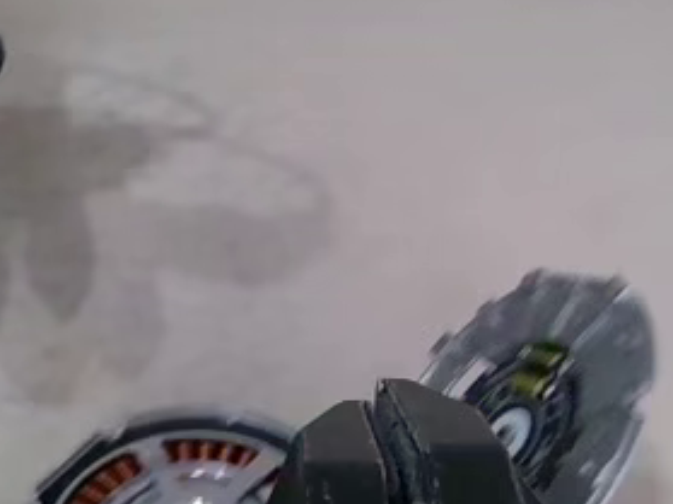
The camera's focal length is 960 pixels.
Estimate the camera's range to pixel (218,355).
Around 35.3 centimetres.

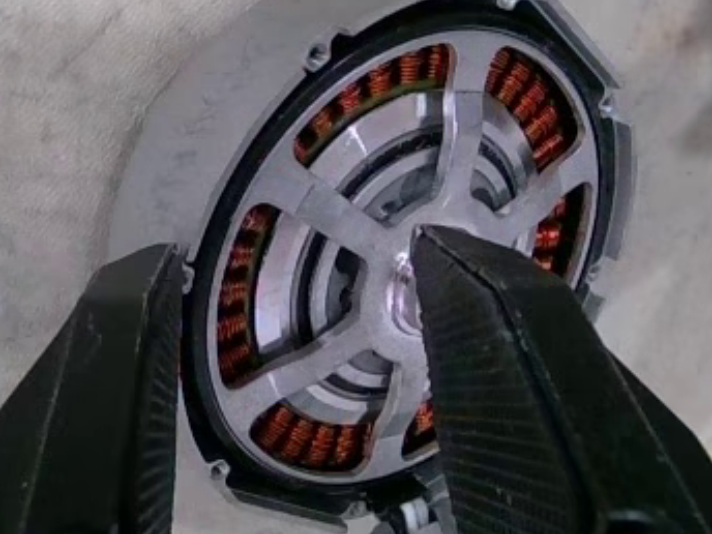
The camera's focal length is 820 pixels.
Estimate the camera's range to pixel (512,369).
Around 7.6 centimetres.

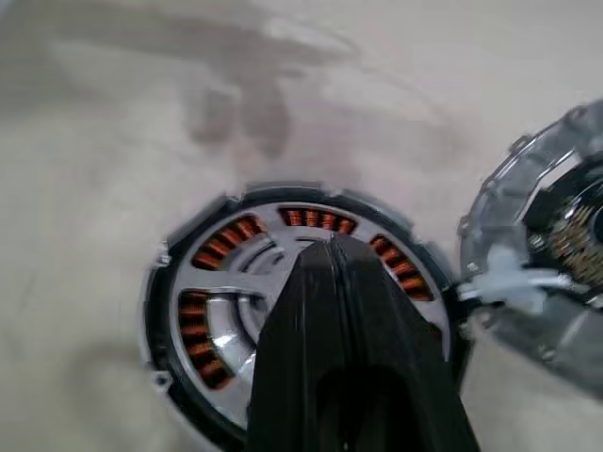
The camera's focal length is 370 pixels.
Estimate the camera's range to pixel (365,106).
Around 24.5 centimetres.

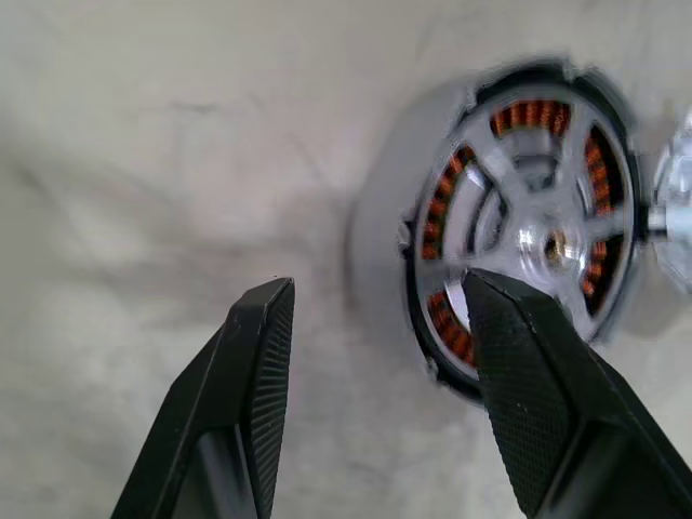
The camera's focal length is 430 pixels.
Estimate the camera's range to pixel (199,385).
Around 6.5 centimetres.

